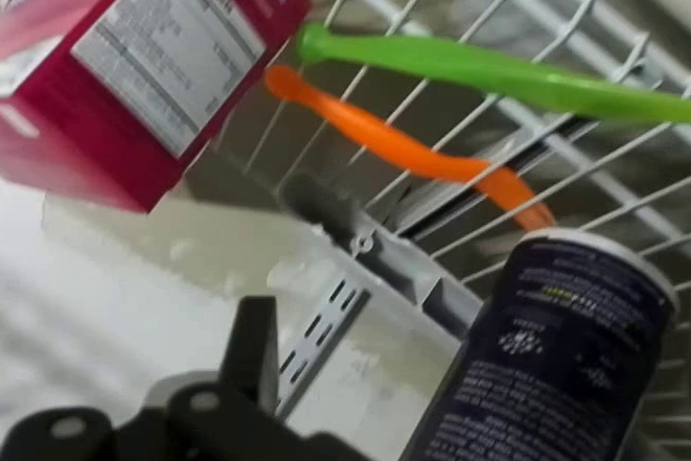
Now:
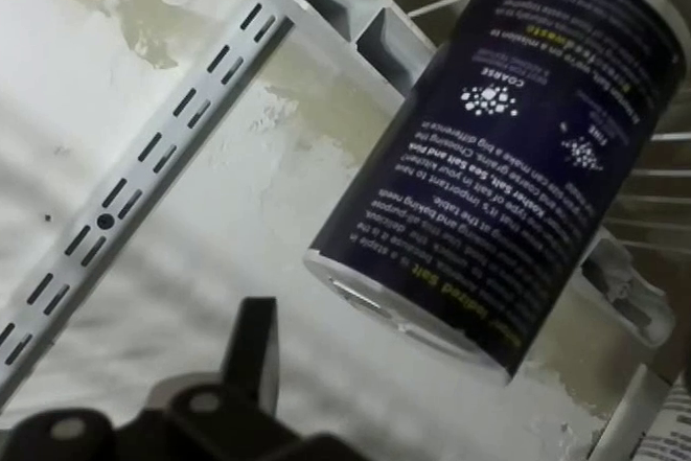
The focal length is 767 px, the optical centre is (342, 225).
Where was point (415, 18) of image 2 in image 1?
[466, 283]
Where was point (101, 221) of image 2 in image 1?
out of view
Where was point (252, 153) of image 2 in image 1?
[343, 403]
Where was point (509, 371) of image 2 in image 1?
out of view
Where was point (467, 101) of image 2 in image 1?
[504, 344]
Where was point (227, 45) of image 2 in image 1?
[319, 315]
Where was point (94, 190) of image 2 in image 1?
hidden
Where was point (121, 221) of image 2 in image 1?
out of view
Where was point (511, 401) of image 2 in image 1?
out of view
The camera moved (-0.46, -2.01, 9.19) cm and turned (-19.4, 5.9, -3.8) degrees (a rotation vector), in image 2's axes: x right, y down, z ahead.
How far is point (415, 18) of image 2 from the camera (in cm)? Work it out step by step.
In image 1: (466, 283)
Lens distortion: small
With the camera's turn undone = (466, 283) rotated by (19.4, -5.9, 3.8) degrees = (393, 25)
Disparity in x = 393 - 415 = -22 px
Pixels from centre = 393 - 342 = 51 px
Depth = (focal length * move right - pixels from centre * move ahead) / disparity = (767 * (-0.46) - 51 * 9.19) / (-22) = (-352.82 - 468.69) / (-22) = -821.51 / (-22) = 37.3 cm
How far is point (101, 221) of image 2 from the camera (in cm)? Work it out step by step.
In image 1: out of view, so can't triangulate
Depth ≈ 42.3 cm
